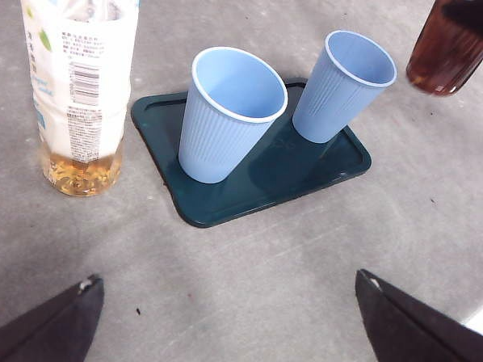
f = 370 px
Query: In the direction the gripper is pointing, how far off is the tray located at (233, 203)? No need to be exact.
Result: 9 inches.
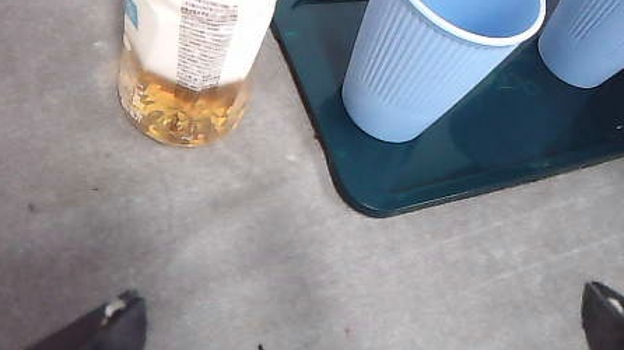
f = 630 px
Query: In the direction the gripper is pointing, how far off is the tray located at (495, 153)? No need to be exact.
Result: 11 inches.
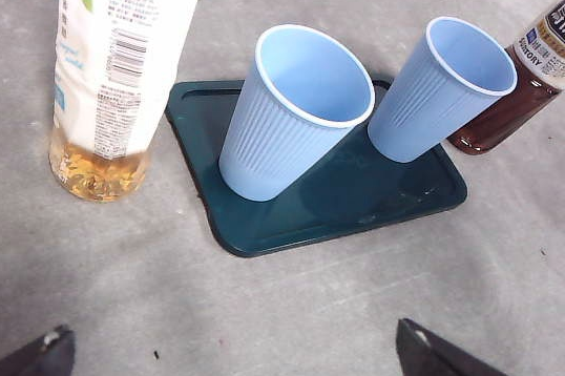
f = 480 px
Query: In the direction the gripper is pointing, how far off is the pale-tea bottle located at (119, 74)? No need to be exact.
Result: 5 inches.
